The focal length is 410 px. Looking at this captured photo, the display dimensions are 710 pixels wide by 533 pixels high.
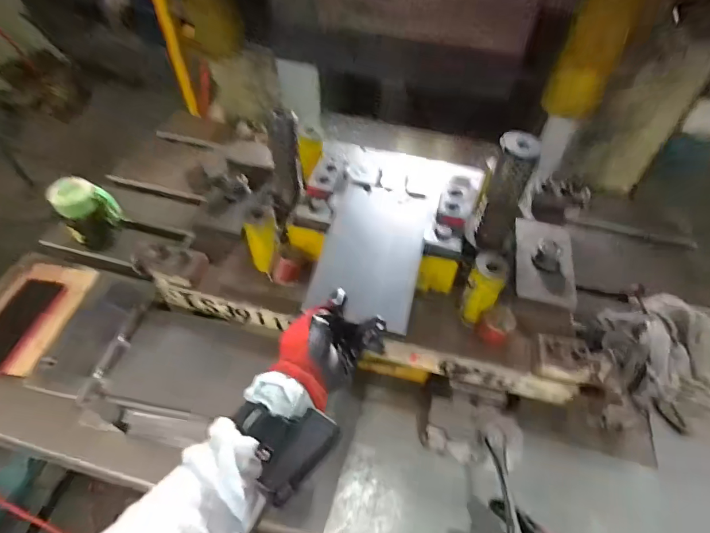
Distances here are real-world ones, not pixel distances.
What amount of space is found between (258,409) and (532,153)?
40.1 cm

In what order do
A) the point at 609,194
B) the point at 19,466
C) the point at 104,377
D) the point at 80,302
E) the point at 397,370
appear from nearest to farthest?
1. the point at 104,377
2. the point at 397,370
3. the point at 80,302
4. the point at 609,194
5. the point at 19,466

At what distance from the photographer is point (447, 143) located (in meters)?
1.418

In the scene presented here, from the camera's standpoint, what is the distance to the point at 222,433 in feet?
1.092

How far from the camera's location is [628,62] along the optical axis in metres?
0.747

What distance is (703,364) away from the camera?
626mm

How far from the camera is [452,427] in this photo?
1.769 feet

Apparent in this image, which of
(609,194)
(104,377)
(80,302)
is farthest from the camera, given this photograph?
(609,194)

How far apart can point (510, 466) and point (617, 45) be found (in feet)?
1.588

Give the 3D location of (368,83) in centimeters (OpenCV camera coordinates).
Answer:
(7.3, -95.4, 212.2)

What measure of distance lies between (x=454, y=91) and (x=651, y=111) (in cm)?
133.4

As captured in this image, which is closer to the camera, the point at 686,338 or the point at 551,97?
the point at 551,97

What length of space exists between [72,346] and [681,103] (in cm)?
107.7

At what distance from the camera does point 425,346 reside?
0.533m

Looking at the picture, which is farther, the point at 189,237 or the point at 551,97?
the point at 189,237

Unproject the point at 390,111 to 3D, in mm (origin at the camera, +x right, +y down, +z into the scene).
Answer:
(190, -837, 2188)

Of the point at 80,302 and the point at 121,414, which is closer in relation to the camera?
the point at 121,414

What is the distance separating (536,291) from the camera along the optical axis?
0.551 m

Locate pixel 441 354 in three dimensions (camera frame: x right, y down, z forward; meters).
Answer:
(0.113, 0.114, 0.527)

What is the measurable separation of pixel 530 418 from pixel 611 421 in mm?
117

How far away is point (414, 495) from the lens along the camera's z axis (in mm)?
526

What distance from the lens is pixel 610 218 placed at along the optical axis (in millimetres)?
924

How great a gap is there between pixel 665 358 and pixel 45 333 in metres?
0.951
